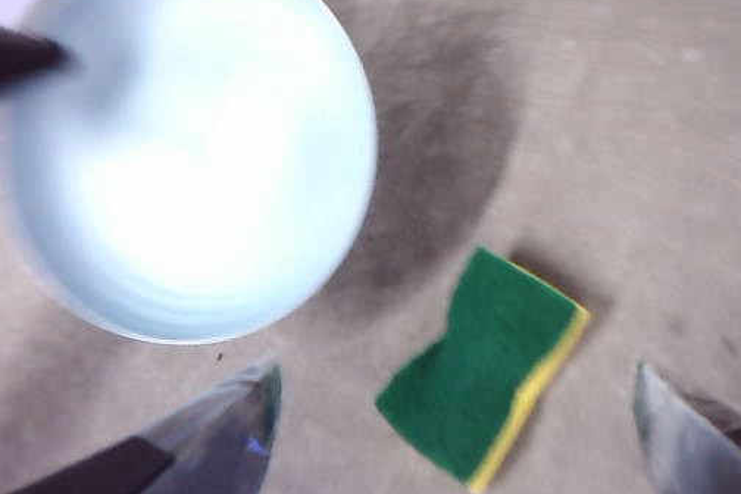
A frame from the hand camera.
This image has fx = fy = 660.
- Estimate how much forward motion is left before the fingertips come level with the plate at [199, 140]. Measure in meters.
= 0.200
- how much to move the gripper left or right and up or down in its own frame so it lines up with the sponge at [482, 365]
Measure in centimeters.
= 1.2 to the right / 9.2 down
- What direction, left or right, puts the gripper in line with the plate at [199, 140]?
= left
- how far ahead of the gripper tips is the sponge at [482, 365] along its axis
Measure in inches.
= 6.1
